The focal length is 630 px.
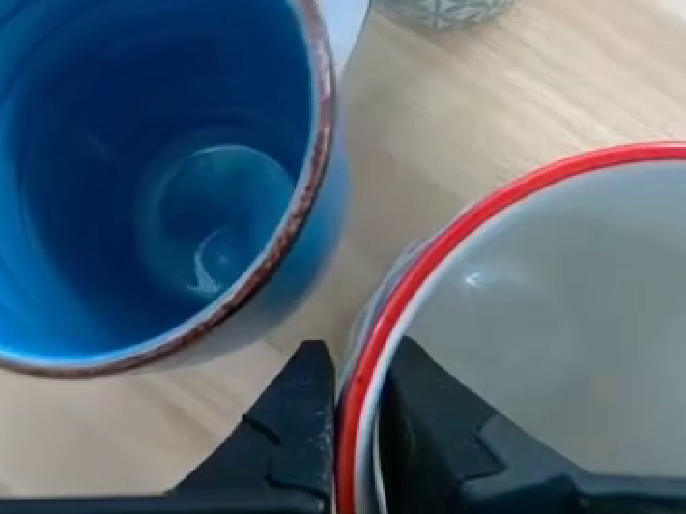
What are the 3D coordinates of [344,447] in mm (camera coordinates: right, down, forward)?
(0, 26, 87)

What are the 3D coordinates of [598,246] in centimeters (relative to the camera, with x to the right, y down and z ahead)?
(4.8, -0.2, 12.3)

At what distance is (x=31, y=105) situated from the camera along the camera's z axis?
0.14m

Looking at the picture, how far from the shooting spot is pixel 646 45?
20.1cm

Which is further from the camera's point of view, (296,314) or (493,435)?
(296,314)

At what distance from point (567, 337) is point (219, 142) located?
0.12 metres

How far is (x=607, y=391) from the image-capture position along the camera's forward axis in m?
0.14

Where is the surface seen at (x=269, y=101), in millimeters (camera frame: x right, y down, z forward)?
(-19, -41, 163)

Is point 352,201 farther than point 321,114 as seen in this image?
Yes

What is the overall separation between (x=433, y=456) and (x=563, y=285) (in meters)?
0.07

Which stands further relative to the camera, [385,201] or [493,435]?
[385,201]

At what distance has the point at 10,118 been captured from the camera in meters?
0.13

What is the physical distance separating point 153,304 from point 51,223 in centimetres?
3.9

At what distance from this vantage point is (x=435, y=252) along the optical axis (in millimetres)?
90

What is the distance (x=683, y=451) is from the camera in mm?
128

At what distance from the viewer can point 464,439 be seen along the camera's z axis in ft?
0.23

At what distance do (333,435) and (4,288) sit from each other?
0.08 metres

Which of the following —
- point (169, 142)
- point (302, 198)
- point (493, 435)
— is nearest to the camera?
point (493, 435)

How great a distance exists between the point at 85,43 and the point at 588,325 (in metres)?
0.13

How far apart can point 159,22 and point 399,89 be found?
0.09 meters

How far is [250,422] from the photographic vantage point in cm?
7.4

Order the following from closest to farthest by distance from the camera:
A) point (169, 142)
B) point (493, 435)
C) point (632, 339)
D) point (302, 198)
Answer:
1. point (493, 435)
2. point (302, 198)
3. point (632, 339)
4. point (169, 142)

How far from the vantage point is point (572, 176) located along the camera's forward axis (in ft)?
0.32
